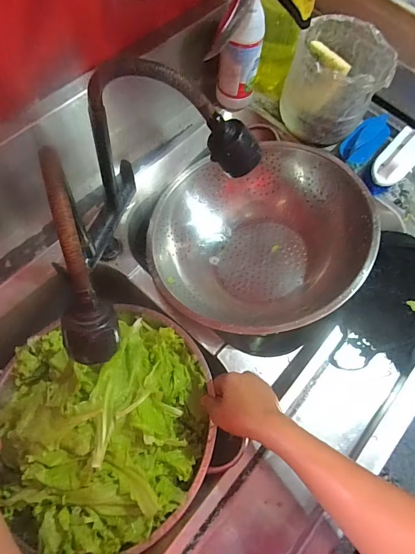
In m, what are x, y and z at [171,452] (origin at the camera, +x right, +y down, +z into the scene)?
(-0.047, 0.227, 0.487)

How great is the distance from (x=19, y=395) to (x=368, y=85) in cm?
71.0

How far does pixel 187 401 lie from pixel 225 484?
114 mm

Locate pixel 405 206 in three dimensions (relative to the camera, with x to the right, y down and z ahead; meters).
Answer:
(0.350, -0.124, 0.660)

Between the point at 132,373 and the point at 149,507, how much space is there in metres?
0.158

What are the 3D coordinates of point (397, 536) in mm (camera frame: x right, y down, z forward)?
(163, 223, 318)

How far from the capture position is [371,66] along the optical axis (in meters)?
0.648

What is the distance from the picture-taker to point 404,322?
57.1 centimetres

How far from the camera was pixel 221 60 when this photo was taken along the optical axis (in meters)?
0.651

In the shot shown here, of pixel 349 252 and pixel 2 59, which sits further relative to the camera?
pixel 349 252

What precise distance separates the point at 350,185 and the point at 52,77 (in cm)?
45.8

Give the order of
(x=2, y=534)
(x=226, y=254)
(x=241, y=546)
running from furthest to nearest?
1. (x=226, y=254)
2. (x=241, y=546)
3. (x=2, y=534)

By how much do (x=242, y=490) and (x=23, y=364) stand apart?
0.360 meters

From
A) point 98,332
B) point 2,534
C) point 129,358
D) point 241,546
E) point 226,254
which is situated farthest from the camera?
point 226,254

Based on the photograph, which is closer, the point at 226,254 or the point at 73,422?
the point at 73,422

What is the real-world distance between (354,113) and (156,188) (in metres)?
0.364

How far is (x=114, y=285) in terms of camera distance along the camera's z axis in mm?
567

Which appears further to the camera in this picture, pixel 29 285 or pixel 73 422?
pixel 29 285

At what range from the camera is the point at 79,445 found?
0.456 m

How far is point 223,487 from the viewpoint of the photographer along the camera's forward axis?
1.504 ft

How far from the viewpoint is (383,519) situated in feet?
1.075

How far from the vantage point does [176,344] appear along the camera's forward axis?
1.811 ft

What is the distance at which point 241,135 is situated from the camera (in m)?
0.409
